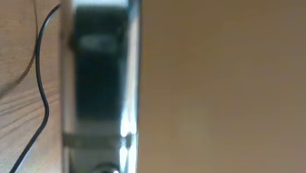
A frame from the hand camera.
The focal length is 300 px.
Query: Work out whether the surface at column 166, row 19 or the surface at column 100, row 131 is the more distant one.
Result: The surface at column 166, row 19.
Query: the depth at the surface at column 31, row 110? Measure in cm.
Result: 32.9 cm.
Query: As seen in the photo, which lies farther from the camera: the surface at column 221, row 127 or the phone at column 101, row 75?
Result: The surface at column 221, row 127.
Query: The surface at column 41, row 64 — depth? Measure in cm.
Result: 34.9 cm.
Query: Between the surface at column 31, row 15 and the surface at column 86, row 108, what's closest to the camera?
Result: The surface at column 86, row 108.
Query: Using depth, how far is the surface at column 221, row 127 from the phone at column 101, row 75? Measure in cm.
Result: 94.0 cm.
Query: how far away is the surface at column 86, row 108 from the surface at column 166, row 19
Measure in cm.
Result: 89.4 cm.
